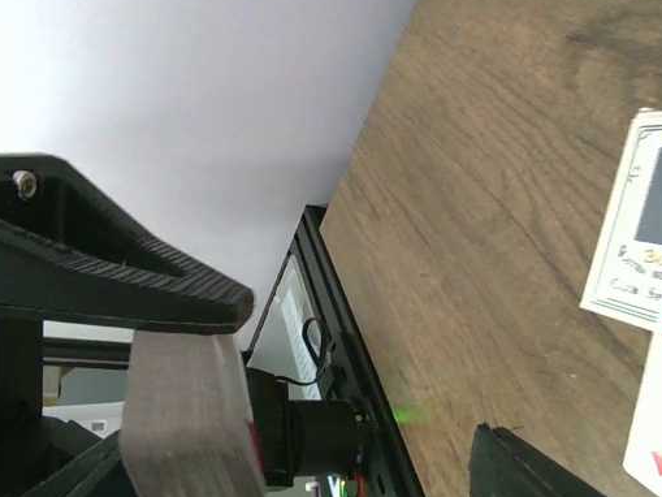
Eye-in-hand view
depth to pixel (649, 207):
22.0 centimeters
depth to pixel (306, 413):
40.6 centimeters
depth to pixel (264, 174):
61.8 centimeters
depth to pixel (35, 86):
49.2 centimeters
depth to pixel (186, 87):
53.0 centimeters
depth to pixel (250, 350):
78.8 centimeters
